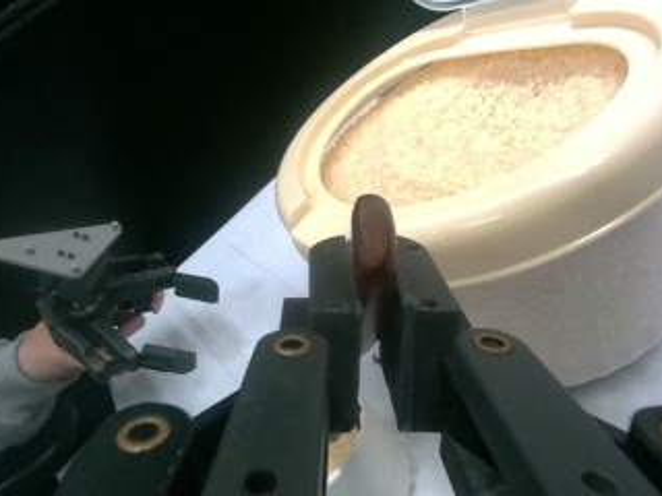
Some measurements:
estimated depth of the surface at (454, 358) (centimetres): 7
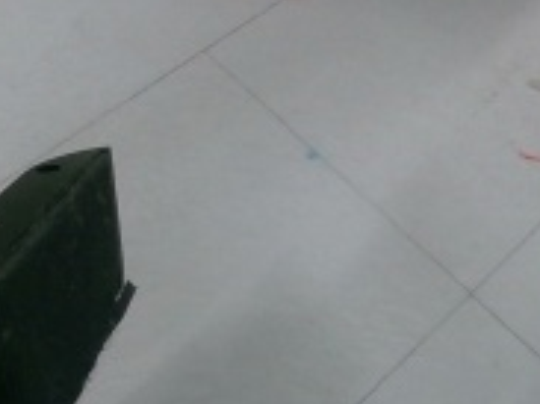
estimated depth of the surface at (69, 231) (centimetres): 9
